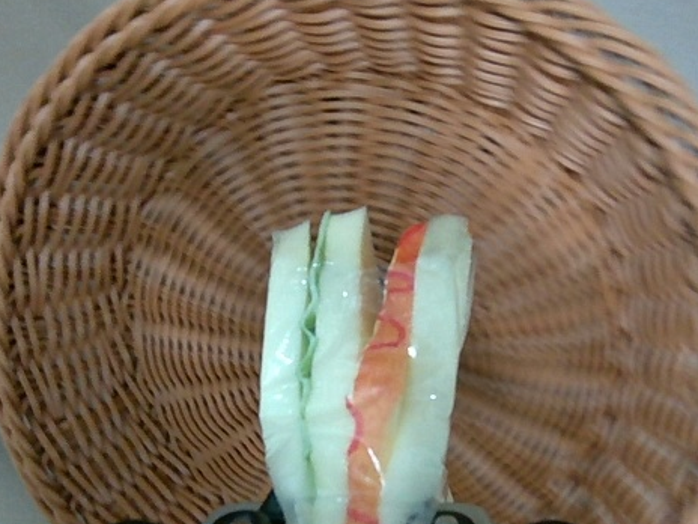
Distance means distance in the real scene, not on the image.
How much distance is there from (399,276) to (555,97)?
98mm

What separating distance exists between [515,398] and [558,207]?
81 millimetres

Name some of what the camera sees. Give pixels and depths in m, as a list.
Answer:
- sandwich (370,417): 0.124 m
- basket (596,191): 0.210 m

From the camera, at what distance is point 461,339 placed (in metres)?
0.134

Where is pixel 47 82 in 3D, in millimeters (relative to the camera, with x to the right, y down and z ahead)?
(-103, -61, 213)

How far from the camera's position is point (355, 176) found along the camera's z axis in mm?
234

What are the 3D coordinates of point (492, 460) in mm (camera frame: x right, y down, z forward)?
(63, 87, 247)

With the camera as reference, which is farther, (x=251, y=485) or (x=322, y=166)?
(x=251, y=485)

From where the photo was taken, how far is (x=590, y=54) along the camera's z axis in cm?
17.0

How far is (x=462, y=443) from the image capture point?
0.248m

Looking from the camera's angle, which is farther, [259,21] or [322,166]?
[322,166]

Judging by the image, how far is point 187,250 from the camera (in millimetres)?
258

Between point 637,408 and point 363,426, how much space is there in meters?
0.150

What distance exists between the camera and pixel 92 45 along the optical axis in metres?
0.207

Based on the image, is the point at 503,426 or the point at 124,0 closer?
the point at 124,0

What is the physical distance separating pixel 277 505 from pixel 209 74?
6.26 inches

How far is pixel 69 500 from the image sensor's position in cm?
25.5

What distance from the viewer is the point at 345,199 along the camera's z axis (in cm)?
23.7
